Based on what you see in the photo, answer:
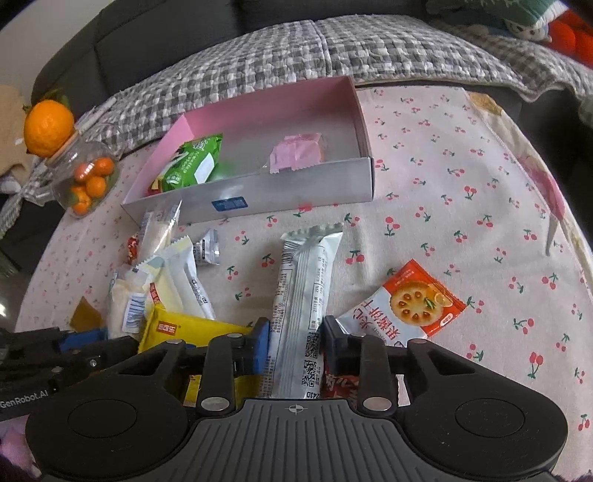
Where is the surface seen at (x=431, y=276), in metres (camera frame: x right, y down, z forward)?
(0.090, 0.014, 0.169)

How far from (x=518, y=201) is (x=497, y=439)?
23.4 centimetres

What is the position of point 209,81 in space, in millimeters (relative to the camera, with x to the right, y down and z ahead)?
(-141, -283, 367)

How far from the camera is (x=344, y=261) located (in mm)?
198

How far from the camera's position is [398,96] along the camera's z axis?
1.028 feet

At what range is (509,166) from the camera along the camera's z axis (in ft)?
0.691

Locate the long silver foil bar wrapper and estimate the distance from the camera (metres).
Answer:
[304,297], 0.135 metres

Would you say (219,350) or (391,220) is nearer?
(219,350)

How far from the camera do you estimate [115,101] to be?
2.151 ft

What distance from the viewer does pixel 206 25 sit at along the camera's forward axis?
0.608m

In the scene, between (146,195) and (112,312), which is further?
(146,195)

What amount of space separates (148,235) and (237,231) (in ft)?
0.265

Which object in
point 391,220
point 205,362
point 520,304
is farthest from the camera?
point 391,220

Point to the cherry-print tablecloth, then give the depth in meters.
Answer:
[463,185], 0.211 meters

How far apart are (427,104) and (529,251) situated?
0.794 ft

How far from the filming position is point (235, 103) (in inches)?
13.26

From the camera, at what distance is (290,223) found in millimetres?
230

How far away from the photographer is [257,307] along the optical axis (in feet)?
0.632

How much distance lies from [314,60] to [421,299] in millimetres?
359
